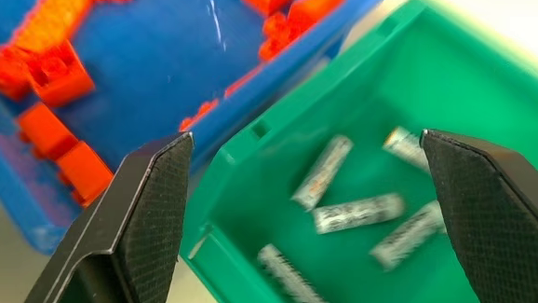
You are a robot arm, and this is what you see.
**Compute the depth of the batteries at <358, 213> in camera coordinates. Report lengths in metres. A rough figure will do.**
about 0.20 m

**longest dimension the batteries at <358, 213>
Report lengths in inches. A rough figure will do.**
about 2 in

